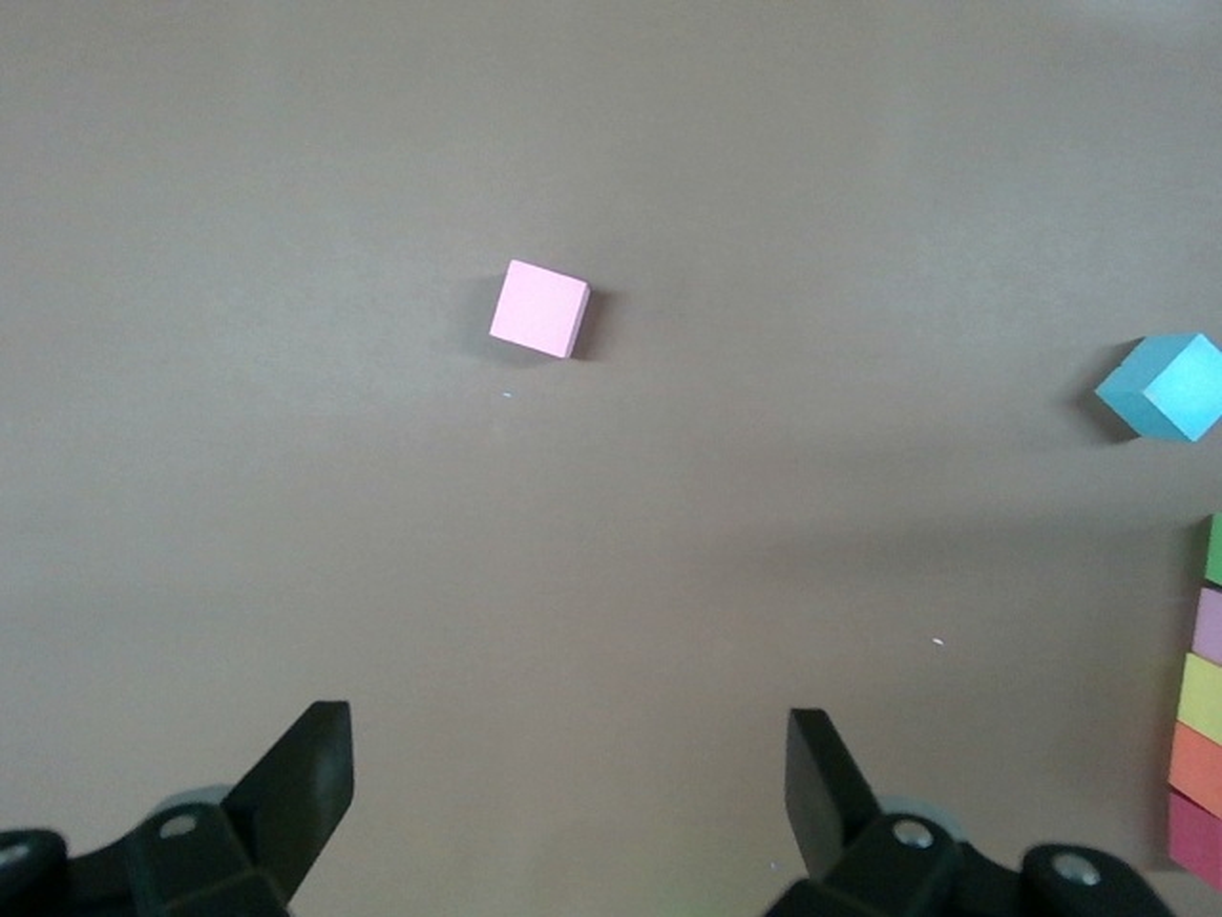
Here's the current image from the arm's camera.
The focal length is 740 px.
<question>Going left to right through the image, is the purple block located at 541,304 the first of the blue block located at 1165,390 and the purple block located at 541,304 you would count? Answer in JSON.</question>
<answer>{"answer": "yes"}</answer>
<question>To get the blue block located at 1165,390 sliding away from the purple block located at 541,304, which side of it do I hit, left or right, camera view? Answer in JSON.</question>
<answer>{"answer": "left"}</answer>
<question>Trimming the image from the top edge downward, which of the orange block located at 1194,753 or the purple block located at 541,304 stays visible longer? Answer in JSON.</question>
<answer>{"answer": "the orange block"}</answer>
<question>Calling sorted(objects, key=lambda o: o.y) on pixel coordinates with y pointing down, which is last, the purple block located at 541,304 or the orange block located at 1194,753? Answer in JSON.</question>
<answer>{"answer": "the orange block"}</answer>
